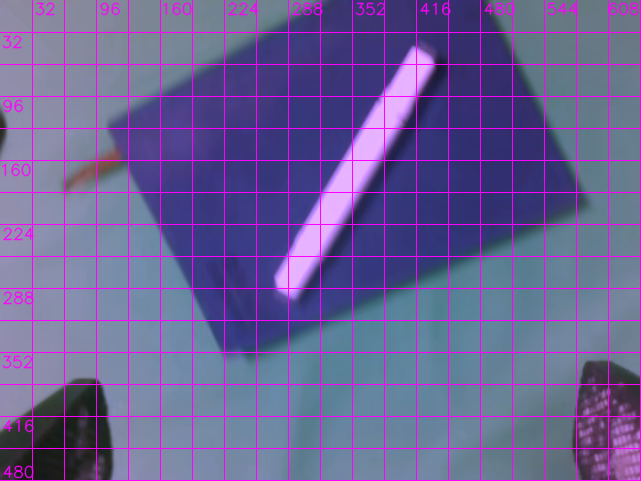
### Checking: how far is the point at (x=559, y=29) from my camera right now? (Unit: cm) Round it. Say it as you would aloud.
thirty-one centimetres

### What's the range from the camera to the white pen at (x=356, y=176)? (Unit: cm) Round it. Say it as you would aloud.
thirty-two centimetres

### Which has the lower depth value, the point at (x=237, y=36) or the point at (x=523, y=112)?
the point at (x=523, y=112)

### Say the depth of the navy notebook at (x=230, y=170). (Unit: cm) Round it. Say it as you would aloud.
thirty-four centimetres

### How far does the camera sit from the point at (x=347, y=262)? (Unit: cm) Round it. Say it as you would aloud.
thirty-three centimetres

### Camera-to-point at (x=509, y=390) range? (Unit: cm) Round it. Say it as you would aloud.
thirty-three centimetres

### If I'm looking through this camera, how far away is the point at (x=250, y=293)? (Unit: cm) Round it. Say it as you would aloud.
thirty-five centimetres

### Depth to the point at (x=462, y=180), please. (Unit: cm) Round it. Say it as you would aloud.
thirty-one centimetres

